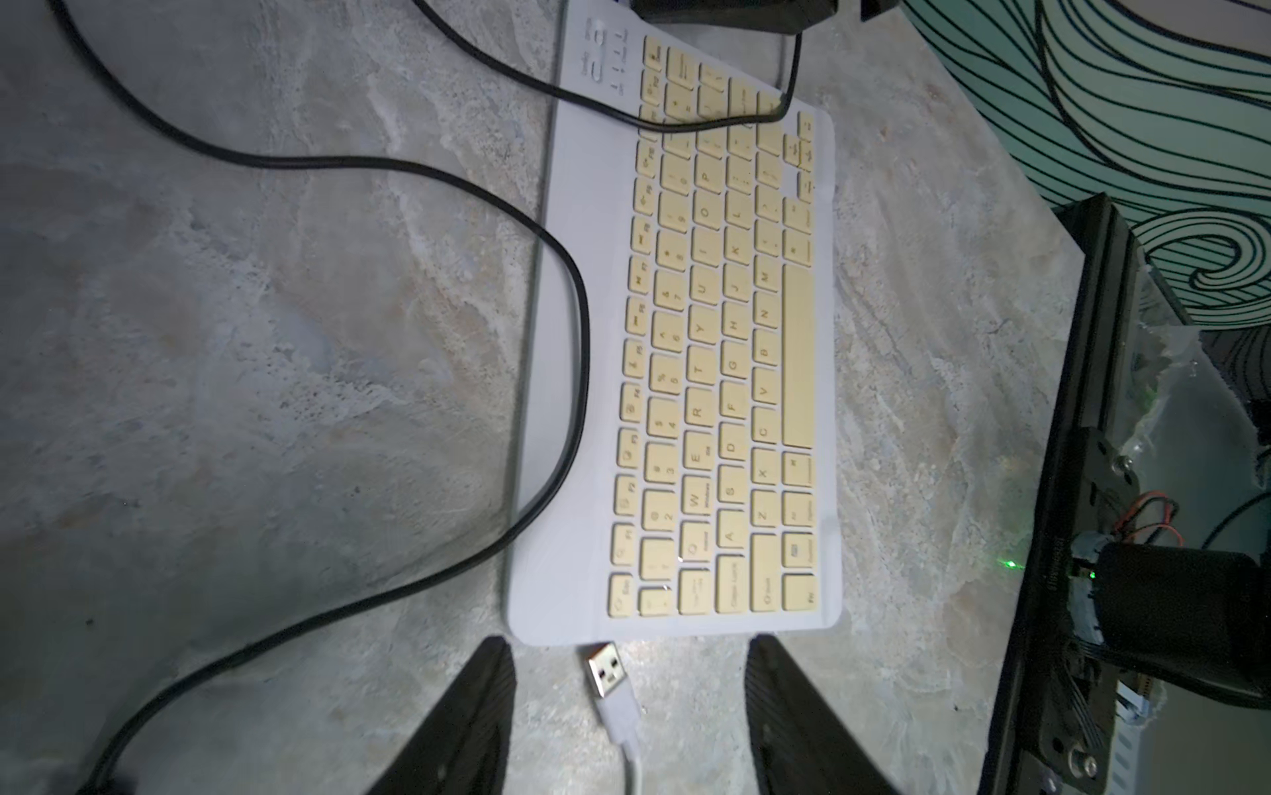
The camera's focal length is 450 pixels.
the yellow-keyed keyboard located at (712, 548) z-depth	0.18 meters
longest extent of the yellow-keyed keyboard located at (712, 548)	0.20 meters
